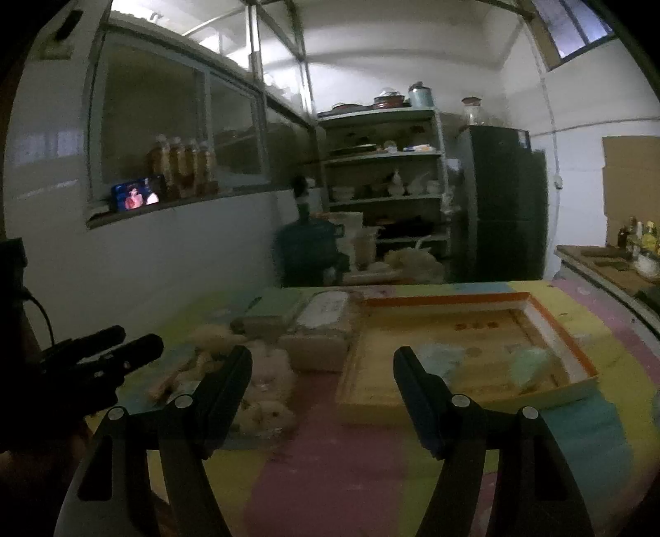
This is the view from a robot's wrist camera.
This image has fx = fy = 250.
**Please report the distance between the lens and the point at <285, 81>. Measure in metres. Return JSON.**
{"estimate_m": 1.600}

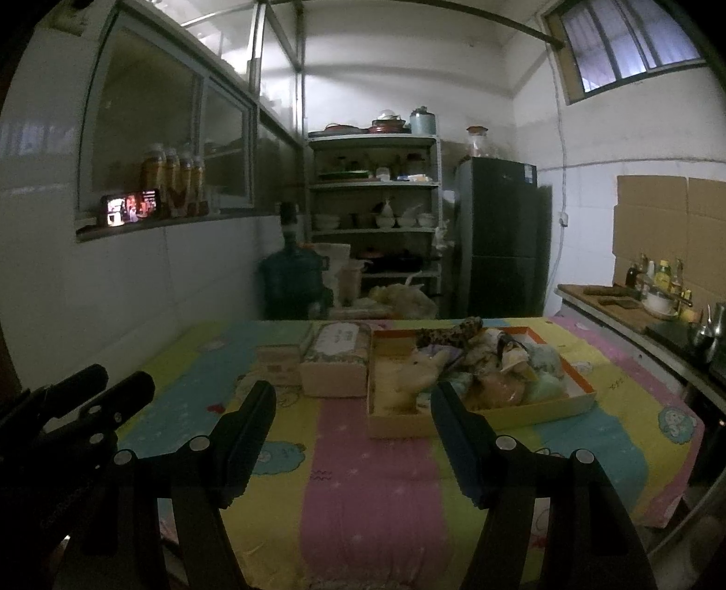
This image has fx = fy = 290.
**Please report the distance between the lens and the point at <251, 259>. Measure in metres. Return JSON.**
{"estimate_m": 1.083}

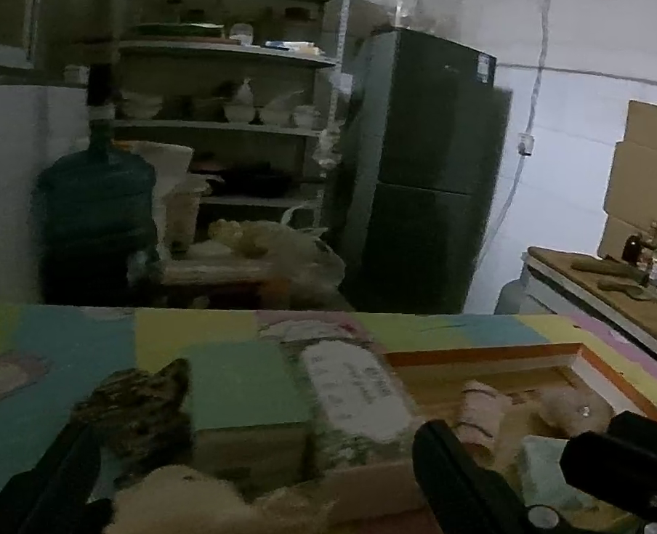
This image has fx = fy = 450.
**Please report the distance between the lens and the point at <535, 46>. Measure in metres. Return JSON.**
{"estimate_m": 1.892}

